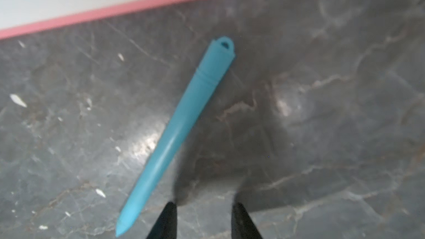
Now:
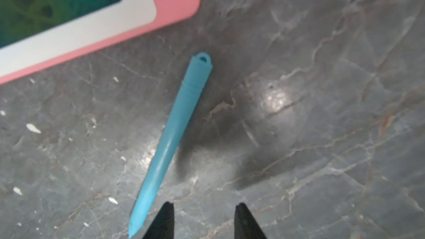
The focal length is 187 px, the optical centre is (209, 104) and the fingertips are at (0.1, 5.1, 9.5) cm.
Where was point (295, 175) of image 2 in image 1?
[307, 194]
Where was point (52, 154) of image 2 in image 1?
[37, 132]
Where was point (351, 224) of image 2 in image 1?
out of view
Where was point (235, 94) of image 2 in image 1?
[258, 95]
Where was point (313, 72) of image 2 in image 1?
[353, 82]
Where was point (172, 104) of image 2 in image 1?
[181, 94]
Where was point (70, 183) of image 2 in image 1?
[54, 167]
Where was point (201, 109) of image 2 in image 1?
[215, 106]
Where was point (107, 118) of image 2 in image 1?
[105, 101]
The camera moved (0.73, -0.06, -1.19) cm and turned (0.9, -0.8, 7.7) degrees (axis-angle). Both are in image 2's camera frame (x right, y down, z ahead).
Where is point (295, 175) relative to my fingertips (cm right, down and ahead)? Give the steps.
Same point in image 1: (307, 194)
Lens distortion: small
With the camera's turn undone = (307, 194) rotated by (-0.9, 0.8, -7.7) degrees = (323, 184)
Parallax in x = 323 − 295 = 28 px
Pixels from centre = 323 − 209 = 114 px
Depth = (focal length × move right − pixels from centre × move ahead) ÷ parallax = (187 × 0.73 − 114 × (-1.19)) ÷ 28 = (136.51 − (-135.66)) ÷ 28 = 272.17 ÷ 28 = 9.7 cm
Right of the camera ≈ 4.5 cm
Down from the camera ≈ 3.5 cm
From the fingertips = (right, down, depth) − fingertips = (4.5, 3.5, 9.7) − (0.1, 5.1, 9.5) = (4.4, -1.6, 0.2) cm
Would the fingertips close on that exact spot? maybe
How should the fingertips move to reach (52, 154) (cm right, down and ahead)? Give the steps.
Same point in image 1: (37, 132)
Lens distortion: small
With the camera's turn undone = (37, 132) rotated by (-0.9, 0.8, -7.7) degrees = (47, 157)
Parallax in x = 47 − 52 = -5 px, too small to triangulate
Depth by eye ≈ 10.1 cm
Right of the camera ≈ -8.5 cm
Down from the camera ≈ 2.5 cm
From the fingertips = (right, down, depth) − fingertips = (-8.5, 2.5, 10.1) − (0.1, 5.1, 9.5) = (-8.6, -2.6, 0.6) cm
Would the fingertips close on that exact spot? no
